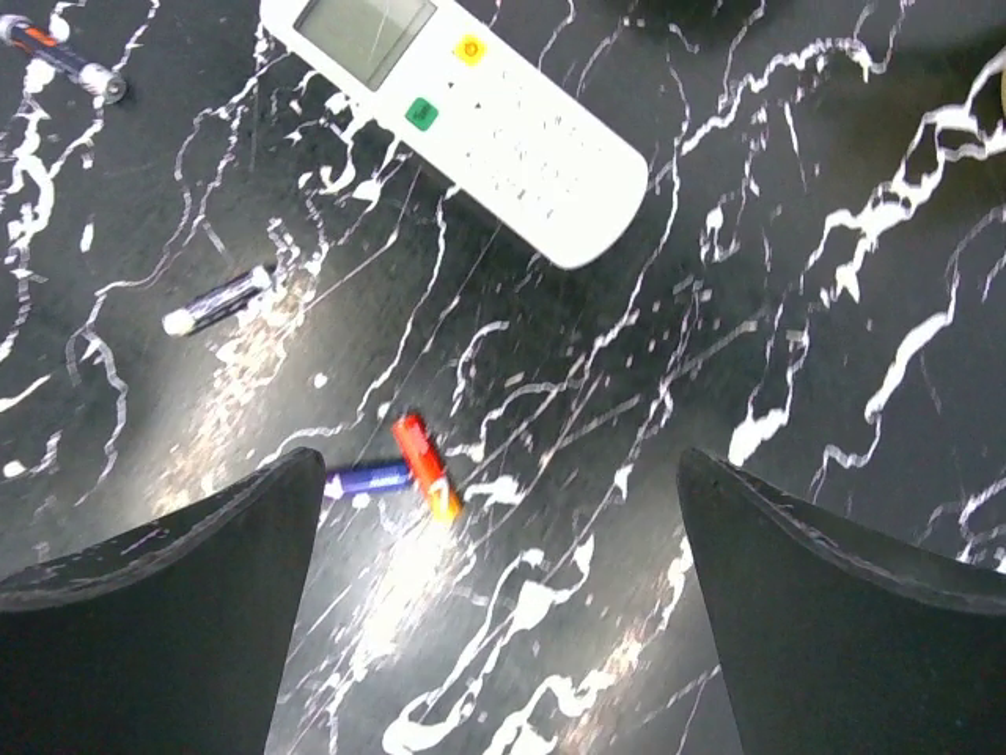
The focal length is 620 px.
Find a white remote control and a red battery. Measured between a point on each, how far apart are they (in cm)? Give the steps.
White remote control: pixel (425, 66), depth: about 20.6 cm
Red battery: pixel (420, 455), depth: about 23.0 cm
Offset across the image: about 13.3 cm
Depth offset = 23.0 - 20.6 = 2.4 cm
Distance = sqrt(offset across the image^2 + depth offset^2) = sqrt(13.3^2 + 2.4^2) = 13.5 cm
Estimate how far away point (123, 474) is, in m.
0.239
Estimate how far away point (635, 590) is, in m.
0.246
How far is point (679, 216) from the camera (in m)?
0.233
